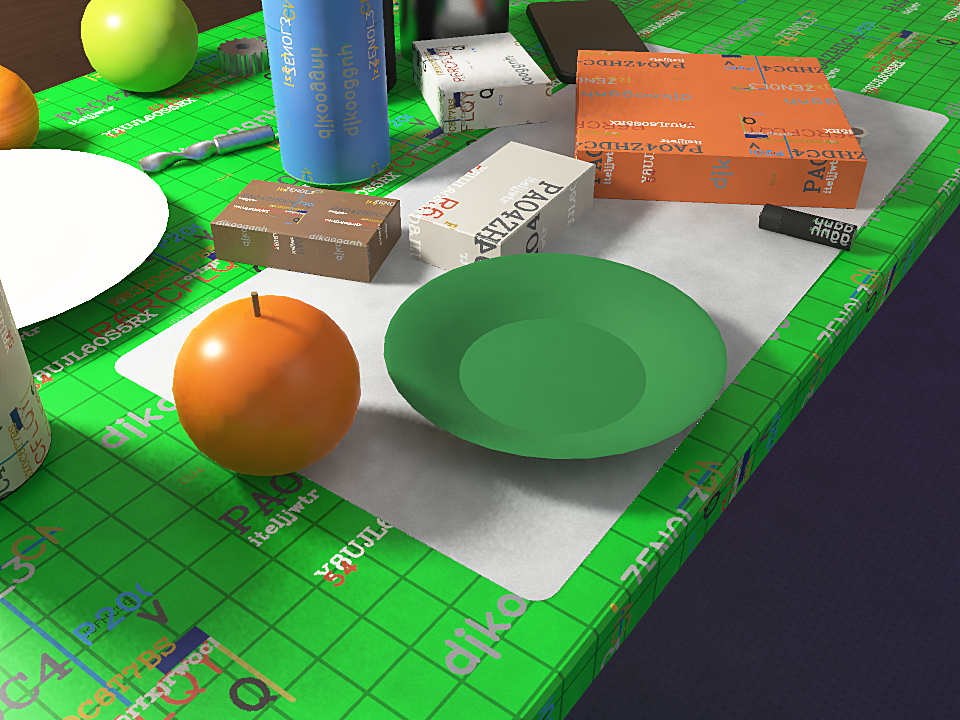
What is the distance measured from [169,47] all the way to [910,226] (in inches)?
18.88

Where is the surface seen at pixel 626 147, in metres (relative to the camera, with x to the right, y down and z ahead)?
(0.083, -0.121, 0.580)

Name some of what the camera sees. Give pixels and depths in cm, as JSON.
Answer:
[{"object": "battery", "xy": [807, 227], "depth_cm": 55.1}, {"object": "gear", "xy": [243, 56], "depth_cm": 73.2}]

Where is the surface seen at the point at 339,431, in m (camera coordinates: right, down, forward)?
(-0.054, 0.028, 0.394)

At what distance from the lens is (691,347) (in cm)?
45.7

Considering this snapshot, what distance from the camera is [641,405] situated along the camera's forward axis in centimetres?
44.0

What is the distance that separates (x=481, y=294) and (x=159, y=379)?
0.506 ft

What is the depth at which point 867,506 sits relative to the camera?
4.743 feet

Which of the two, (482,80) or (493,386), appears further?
(482,80)

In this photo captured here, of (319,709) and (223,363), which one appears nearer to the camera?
(319,709)

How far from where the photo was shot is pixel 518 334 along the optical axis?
483mm

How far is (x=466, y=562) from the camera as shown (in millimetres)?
377

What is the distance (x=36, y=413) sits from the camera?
40.6 cm

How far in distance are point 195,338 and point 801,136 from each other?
38.0 cm

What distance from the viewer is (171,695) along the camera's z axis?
1.088 feet

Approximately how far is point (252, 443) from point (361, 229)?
0.583 ft

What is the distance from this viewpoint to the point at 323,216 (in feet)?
1.747

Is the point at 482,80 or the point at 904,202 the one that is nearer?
the point at 904,202
